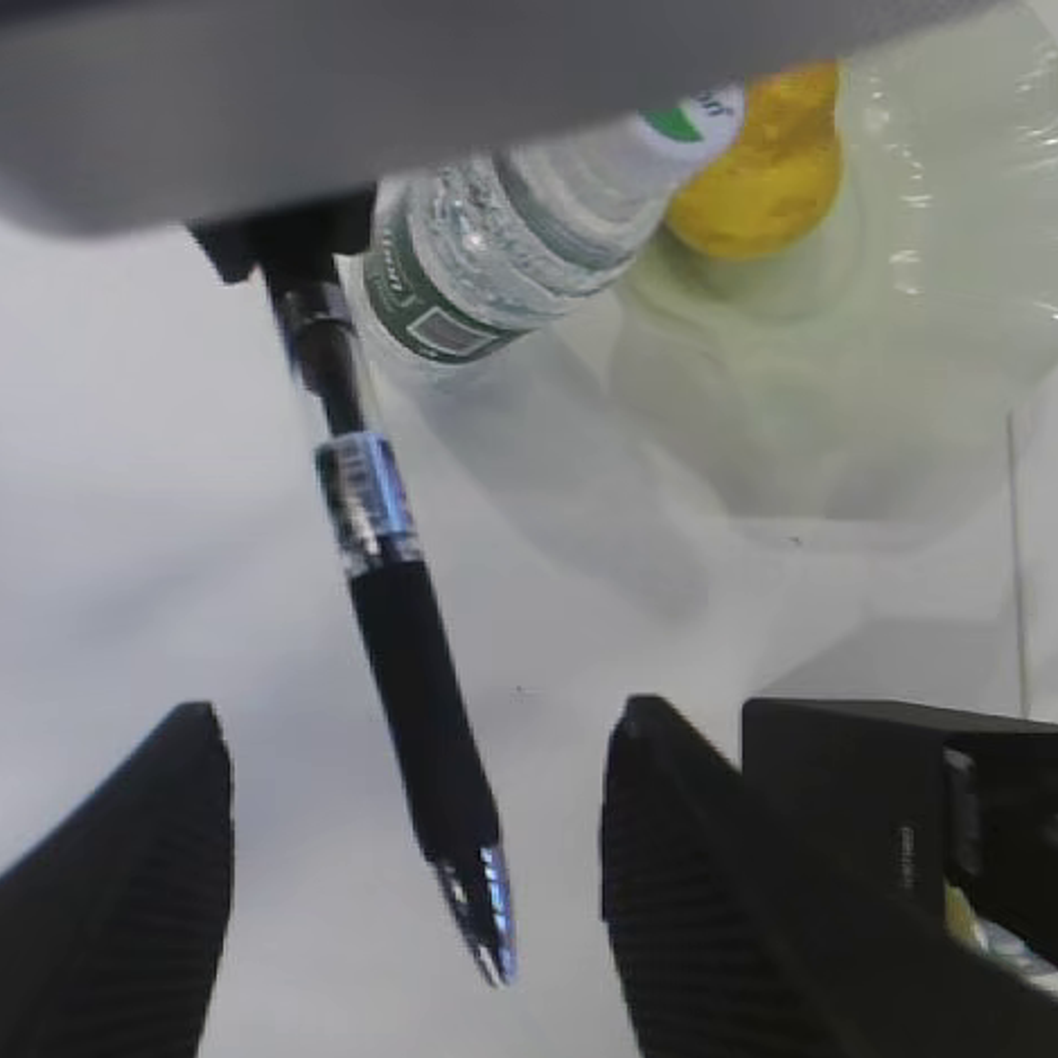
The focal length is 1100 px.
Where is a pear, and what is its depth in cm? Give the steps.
Position in the image: (763, 183)
Edge pixels: (717, 258), (839, 74)
Span in the image = sqrt((839 - 717)^2 + (258 - 74)^2) = 221 px
True span ≈ 7.3 cm
Distance from the camera = focal length * true span / span in the image = 1100 * 7.3 / 221 = 36.3 cm
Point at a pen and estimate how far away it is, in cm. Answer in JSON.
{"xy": [398, 607], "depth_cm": 16.4}
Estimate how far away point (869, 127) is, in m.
0.461
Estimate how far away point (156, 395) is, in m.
0.369
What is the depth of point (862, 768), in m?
0.355
